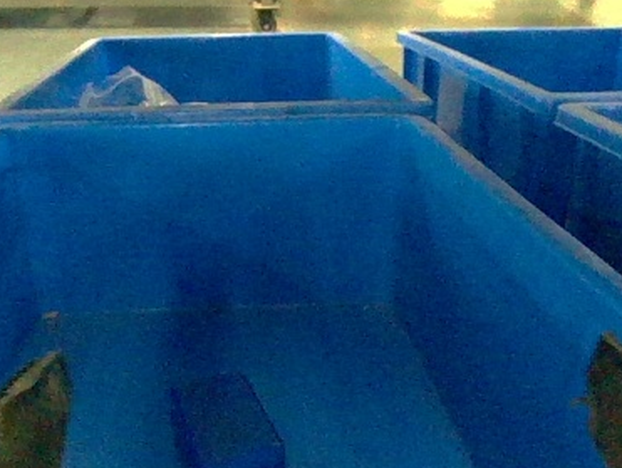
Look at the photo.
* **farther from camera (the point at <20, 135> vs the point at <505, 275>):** the point at <20, 135>
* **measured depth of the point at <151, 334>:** 50.4 cm
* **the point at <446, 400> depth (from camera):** 43.2 cm
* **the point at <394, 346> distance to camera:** 49.5 cm
